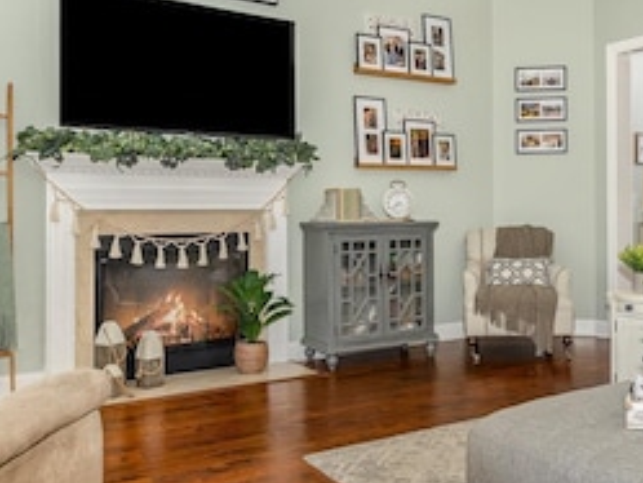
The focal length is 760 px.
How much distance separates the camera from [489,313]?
16.5 feet

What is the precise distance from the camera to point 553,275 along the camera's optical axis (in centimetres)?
502

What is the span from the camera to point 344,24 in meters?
5.29

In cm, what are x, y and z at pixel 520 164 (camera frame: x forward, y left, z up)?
(584, -160, 62)

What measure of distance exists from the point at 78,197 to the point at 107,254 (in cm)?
37

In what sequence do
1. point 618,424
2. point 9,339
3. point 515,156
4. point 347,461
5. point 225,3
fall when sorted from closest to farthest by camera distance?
point 618,424, point 347,461, point 9,339, point 225,3, point 515,156

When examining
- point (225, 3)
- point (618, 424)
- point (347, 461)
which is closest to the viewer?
point (618, 424)

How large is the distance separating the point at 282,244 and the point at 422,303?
102 centimetres

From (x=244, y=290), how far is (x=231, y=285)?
14cm

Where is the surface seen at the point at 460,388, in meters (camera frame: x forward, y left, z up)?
(4.22, -0.80, -0.83)

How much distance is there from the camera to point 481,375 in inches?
178

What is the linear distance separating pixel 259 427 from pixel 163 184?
1.64m

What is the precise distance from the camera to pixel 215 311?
4957 millimetres

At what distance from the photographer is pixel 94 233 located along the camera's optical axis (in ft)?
14.8

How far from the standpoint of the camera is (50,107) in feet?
14.7

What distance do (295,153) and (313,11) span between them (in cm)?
105

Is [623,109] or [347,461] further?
[623,109]

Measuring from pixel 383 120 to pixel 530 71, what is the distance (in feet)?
4.44

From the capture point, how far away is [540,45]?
579 centimetres

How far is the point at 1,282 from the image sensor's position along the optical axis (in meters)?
4.16

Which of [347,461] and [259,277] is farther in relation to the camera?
[259,277]

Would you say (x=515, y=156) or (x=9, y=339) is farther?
(x=515, y=156)

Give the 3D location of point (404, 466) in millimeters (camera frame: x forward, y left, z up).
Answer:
(2970, -338, -874)
